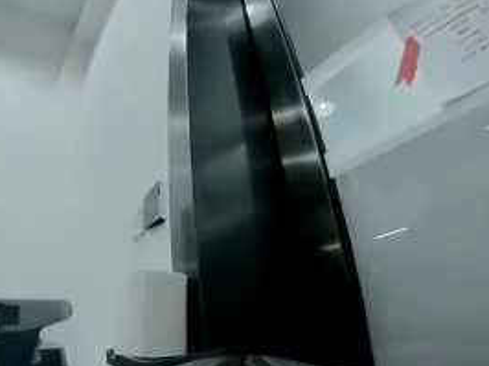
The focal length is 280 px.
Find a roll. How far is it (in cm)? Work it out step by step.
Pixel: (155, 311)
Opposite edges: (120, 314), (186, 314)
Size in the image = 186 − 120 = 66 px
Actual size ≈ 7.9 cm
Distance = focal length × actual size ÷ size in the image = 280 × 7.9 ÷ 66 = 33.5 cm
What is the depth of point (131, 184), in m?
0.758
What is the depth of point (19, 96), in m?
3.017
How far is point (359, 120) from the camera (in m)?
0.445
